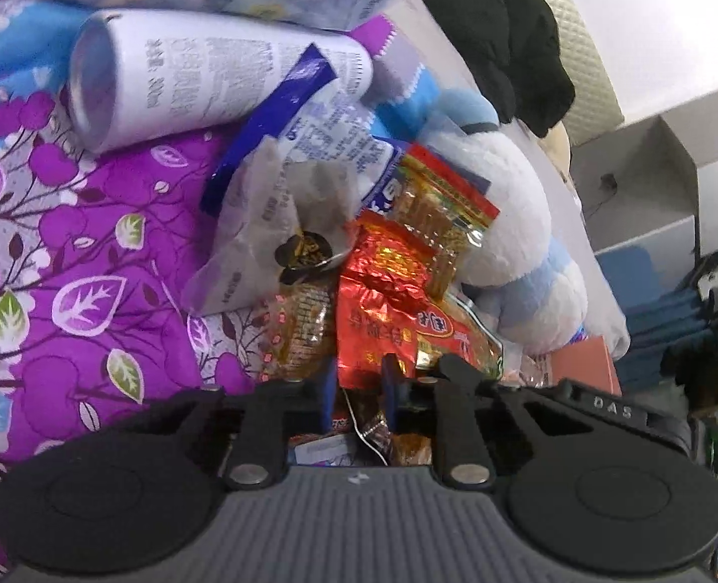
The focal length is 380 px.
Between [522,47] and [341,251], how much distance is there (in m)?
0.688

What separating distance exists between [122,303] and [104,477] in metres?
0.075

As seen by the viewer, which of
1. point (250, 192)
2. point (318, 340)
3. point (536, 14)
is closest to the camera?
point (250, 192)

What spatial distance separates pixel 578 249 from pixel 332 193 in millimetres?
783

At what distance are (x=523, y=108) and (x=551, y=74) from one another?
0.336ft

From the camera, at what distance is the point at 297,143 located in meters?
0.176

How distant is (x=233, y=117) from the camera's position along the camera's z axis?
0.517 feet

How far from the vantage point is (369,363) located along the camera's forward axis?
0.152 metres

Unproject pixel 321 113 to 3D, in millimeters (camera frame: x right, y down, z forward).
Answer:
(-19, -90, 176)

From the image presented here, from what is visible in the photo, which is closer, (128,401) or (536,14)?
(128,401)

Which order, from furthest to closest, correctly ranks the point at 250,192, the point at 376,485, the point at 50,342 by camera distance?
the point at 250,192 → the point at 50,342 → the point at 376,485

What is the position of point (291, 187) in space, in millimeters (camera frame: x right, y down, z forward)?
(-30, -46, 161)

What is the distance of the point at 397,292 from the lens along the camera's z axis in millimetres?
189

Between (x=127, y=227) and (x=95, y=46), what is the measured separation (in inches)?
2.84

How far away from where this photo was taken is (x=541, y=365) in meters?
0.334

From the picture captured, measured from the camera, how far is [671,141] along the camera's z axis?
53.77 inches

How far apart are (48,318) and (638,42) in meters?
2.213

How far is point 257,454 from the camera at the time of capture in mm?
67

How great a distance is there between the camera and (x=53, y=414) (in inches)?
3.19

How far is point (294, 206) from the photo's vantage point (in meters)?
0.160

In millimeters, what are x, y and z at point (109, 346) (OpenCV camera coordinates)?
(-82, 19, 103)

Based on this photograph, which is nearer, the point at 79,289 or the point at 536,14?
the point at 79,289

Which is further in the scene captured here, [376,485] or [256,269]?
[256,269]
